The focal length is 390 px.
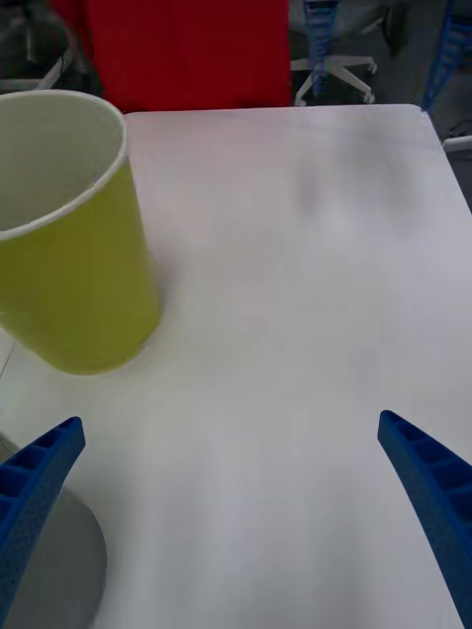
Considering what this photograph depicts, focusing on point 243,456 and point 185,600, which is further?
point 243,456

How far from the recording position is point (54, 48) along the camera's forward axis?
3.05m

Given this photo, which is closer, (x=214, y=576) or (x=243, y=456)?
(x=214, y=576)

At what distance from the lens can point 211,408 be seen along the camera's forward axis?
40.9cm

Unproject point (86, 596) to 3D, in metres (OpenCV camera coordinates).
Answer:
(-0.115, 0.216, 0.294)

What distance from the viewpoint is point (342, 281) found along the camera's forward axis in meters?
0.50

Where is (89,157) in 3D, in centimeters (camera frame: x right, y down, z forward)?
(-15.2, -16.2, 40.1)

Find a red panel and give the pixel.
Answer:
[178, 47]

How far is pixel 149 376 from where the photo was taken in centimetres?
43.5

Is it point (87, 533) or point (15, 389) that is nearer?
point (87, 533)

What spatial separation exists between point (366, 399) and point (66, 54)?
10.796ft

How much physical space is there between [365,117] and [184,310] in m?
0.52

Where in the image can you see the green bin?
[74, 264]

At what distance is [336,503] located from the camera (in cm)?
34.8

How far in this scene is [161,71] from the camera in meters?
0.74

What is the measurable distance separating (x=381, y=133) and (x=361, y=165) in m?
0.10

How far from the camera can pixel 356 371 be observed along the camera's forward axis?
42.3 centimetres

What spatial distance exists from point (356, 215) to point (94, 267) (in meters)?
0.40

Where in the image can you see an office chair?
(330, 57)

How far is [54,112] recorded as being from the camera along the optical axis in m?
0.38
